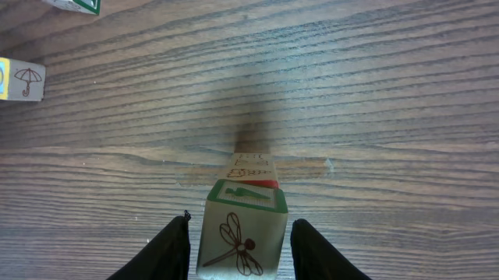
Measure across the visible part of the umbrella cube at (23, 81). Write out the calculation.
Real size ≈ 3.0 cm
Opposite edges: (23, 61), (23, 100)
Apparent size = 100 − 61 = 39 px
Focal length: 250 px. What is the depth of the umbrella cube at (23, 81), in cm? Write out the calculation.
Distance = focal length × real size / apparent size = 250 × 3.0 / 39 = 19.2 cm
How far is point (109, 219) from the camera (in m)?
0.222
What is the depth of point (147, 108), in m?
0.208
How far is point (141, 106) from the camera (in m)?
0.208
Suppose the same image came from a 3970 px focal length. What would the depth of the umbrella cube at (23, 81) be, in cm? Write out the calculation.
Distance = focal length × real size / apparent size = 3970 × 3.0 / 39 = 305.4 cm
